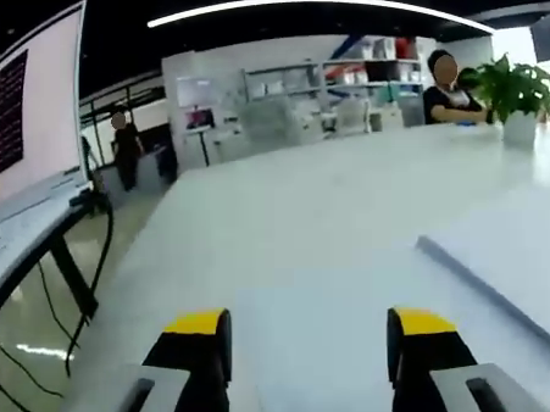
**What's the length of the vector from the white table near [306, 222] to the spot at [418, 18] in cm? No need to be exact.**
638

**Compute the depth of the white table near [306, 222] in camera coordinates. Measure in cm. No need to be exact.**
40

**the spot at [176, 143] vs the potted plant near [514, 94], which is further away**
spot at [176, 143]

